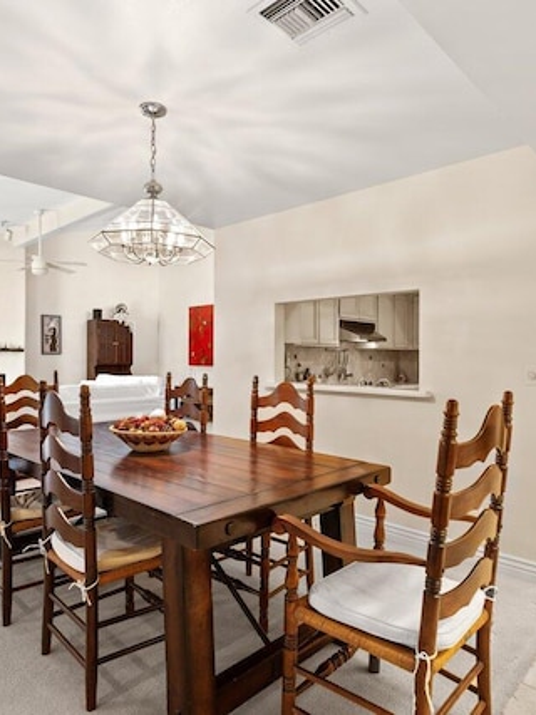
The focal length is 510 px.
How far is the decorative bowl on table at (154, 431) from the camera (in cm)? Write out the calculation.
Opposite edges: (113, 434), (188, 428)
True size ≈ 36.2 cm
Apparent size = √((188 - 113)² + (434 - 428)²) = 75 px
Depth = focal length × true size / apparent size = 510 × 36.2 / 75 = 246.2 cm
